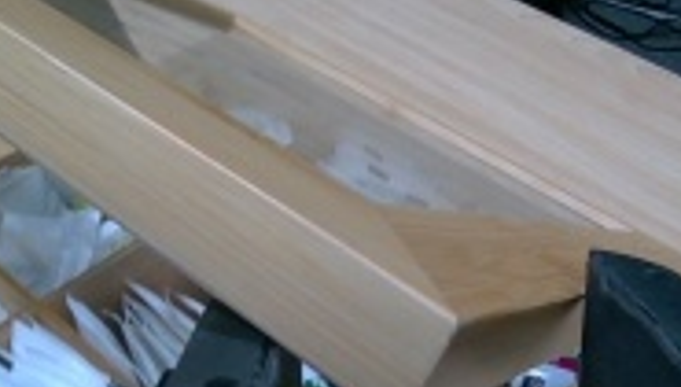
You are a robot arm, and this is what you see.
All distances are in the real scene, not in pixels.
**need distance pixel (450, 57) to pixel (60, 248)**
Approx. 310 millimeters

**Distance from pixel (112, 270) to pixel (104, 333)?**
Approx. 26 millimeters

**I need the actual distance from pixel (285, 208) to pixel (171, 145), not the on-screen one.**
Approx. 15 millimeters

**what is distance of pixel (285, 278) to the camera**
Approx. 79 millimeters

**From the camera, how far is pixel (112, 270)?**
Approx. 260 millimeters

